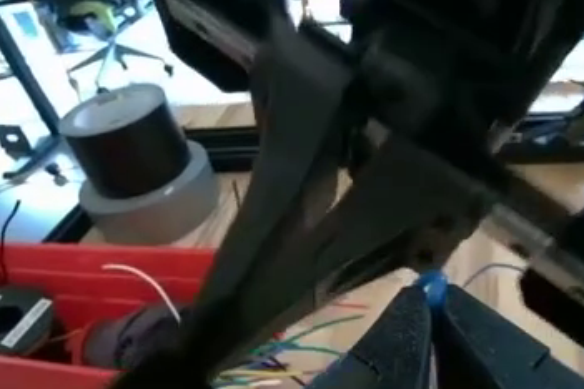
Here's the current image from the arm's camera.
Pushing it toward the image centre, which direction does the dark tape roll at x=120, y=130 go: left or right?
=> right
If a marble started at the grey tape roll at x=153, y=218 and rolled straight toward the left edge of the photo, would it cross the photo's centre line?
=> no
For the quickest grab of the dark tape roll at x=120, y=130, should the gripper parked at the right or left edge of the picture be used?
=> left
